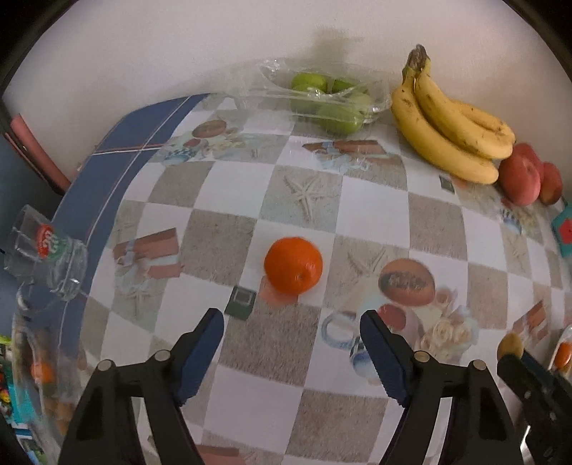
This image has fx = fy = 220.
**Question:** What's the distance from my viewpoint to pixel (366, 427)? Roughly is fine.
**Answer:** 12 cm

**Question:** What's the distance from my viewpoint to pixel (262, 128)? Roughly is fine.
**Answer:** 24 cm

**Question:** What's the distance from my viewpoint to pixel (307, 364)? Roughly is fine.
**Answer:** 14 cm

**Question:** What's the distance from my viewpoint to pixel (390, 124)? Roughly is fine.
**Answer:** 24 cm

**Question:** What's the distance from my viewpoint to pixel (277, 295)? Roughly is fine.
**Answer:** 17 cm

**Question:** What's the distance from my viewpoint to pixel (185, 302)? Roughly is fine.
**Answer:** 17 cm

